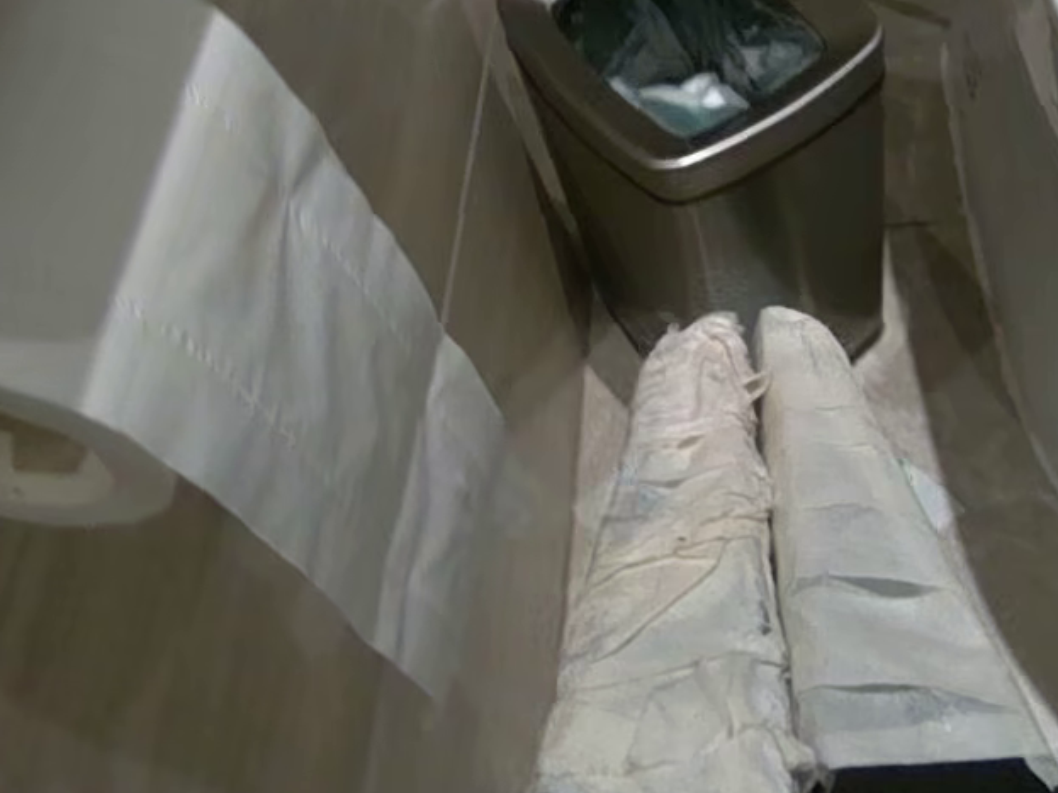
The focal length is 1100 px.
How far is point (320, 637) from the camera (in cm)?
46.1
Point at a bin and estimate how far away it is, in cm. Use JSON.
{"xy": [695, 44], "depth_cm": 80.1}
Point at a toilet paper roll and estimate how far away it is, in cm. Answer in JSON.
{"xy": [143, 286], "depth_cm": 21.2}
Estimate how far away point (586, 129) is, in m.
0.657
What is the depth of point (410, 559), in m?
0.328
